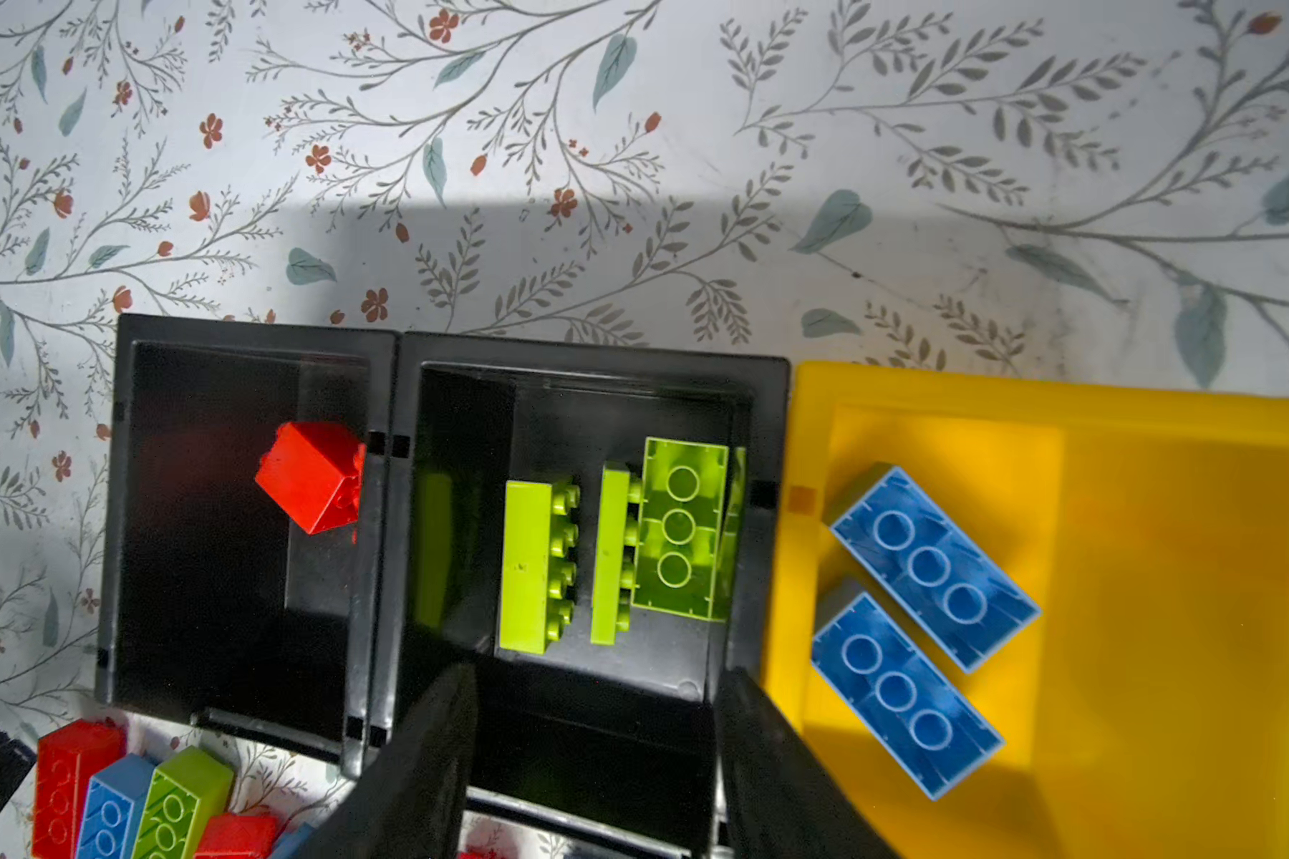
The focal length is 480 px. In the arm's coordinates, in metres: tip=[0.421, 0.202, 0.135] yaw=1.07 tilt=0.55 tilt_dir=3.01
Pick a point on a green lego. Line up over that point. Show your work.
Green lego: at (533, 615)
Going straight down, the gripper lands at: (657, 574)
Gap right in the picture ≈ -0.049 m
Gap up in the picture ≈ -0.017 m
Picture right, in the arm's axes = (cos(yaw), sin(yaw)) = (cos(1.07), sin(1.07)) = (0.480, 0.877)
Picture up, in the arm's axes = (-sin(yaw), cos(yaw)) = (-0.877, 0.480)
Move = gap right × picture right + gap up × picture up = -0.049 × (0.480, 0.877) + (-0.017) × (-0.877, 0.480) = (-0.009, -0.051) m
Goal = tip + move = (0.421, 0.202) + (-0.009, -0.051) = (0.412, 0.151) m
Length of the move = √((-0.009)² + (-0.051)²) = 0.052 m
Already lined up (within 0.02 m)? 0.052 ≥ 0.02, so no
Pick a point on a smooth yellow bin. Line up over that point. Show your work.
Smooth yellow bin: at (1134, 499)
Going straight down, the gripper lands at: (657, 574)
Gap right in the picture ≈ 0.149 m
Gap up in the picture ≈ 0.032 m
Picture right, in the arm's axes = (cos(yaw), sin(yaw)) = (cos(1.07), sin(1.07)) = (0.480, 0.877)
Picture up, in the arm's axes = (-sin(yaw), cos(yaw)) = (-0.877, 0.480)
Move = gap right × picture right + gap up × picture up = 0.149 × (0.480, 0.877) + 0.032 × (-0.877, 0.480) = (0.043, 0.146) m
Goal = tip + move = (0.421, 0.202) + (0.043, 0.146) = (0.464, 0.348) m
Length of the move = √(0.043² + 0.146²) = 0.152 m
Already lined up (within 0.02 m)? 0.152 ≥ 0.02, so no
